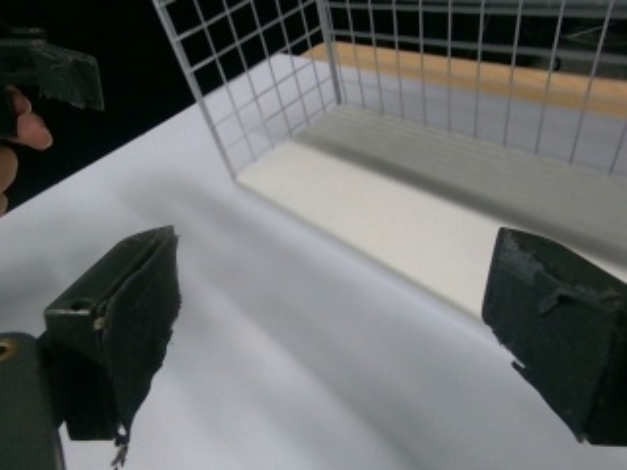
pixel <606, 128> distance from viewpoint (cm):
35.8
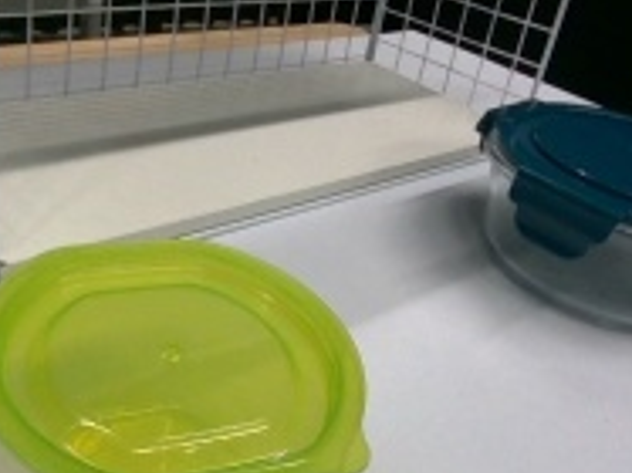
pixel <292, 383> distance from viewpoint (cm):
20.2
